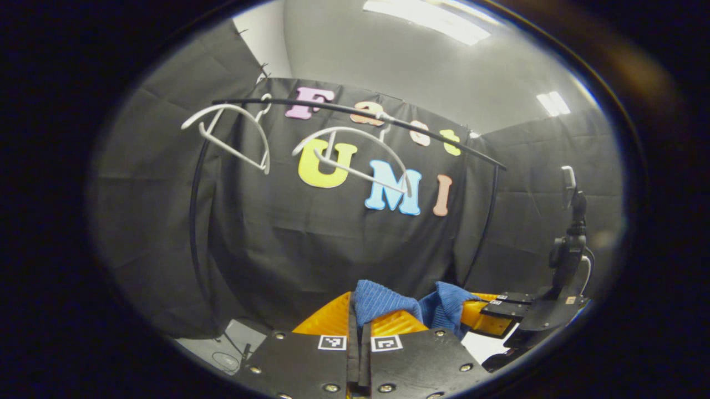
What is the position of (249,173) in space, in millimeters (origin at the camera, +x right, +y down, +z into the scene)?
(-552, -168, 801)

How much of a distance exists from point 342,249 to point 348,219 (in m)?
0.161

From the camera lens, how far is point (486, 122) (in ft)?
5.959

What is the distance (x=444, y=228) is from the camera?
0.892 m

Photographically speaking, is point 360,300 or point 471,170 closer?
point 360,300

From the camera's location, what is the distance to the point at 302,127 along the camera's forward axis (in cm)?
94.1

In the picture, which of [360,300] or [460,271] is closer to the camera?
[360,300]

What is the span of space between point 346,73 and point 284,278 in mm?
2613

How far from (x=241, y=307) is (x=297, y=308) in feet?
0.982

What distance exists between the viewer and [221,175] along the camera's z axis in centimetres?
76.8

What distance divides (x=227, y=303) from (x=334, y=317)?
0.909 meters

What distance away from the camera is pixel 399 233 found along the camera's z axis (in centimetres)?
84.2

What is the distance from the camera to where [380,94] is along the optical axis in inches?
42.57

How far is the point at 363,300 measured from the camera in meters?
0.108

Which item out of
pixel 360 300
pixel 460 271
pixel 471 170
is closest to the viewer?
pixel 360 300

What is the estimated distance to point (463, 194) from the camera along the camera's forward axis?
0.944 meters

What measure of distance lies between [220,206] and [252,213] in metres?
0.214

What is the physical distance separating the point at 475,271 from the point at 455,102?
2.222 meters

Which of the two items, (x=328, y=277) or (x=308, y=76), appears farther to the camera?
(x=308, y=76)

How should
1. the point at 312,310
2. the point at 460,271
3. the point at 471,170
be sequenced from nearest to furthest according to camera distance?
the point at 312,310, the point at 460,271, the point at 471,170

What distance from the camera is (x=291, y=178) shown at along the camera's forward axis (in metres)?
0.835

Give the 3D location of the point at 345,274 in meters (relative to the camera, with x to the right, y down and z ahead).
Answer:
(-0.044, 0.377, 0.747)

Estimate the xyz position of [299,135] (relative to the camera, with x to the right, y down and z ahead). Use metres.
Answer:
(-0.324, -0.441, 0.933)
